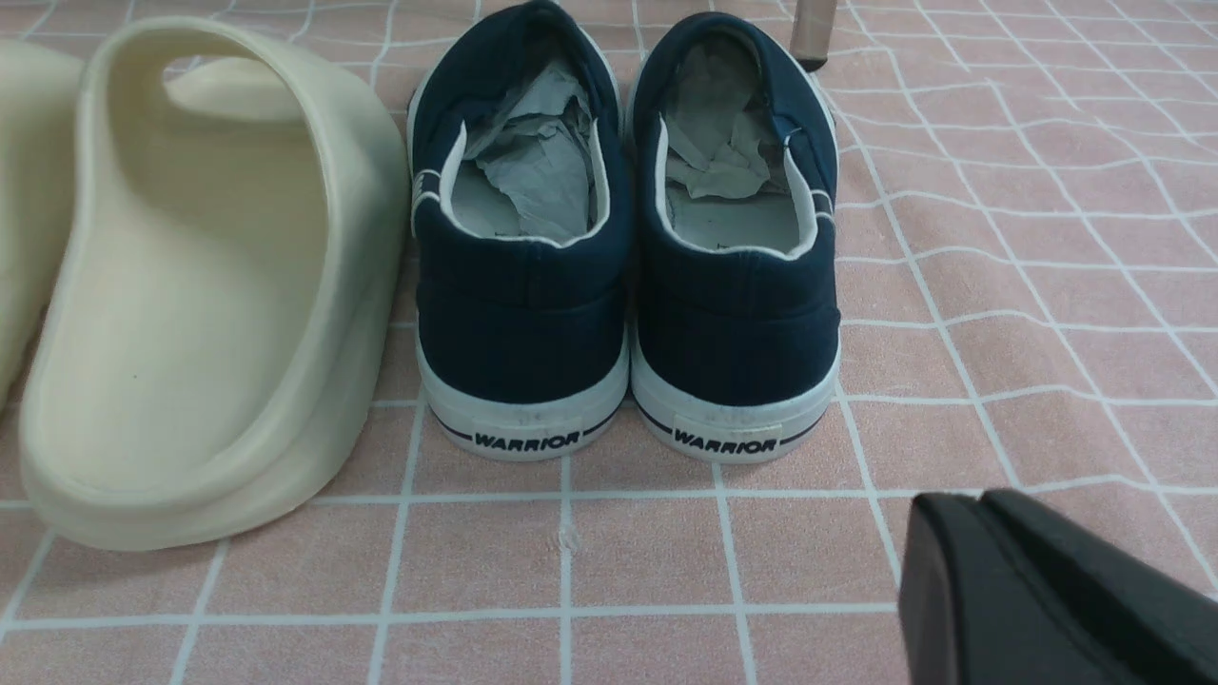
For the rack leg versus the cream slide, the deeper object is the rack leg.
Physically, the cream slide is about 16.6 centimeters in length.
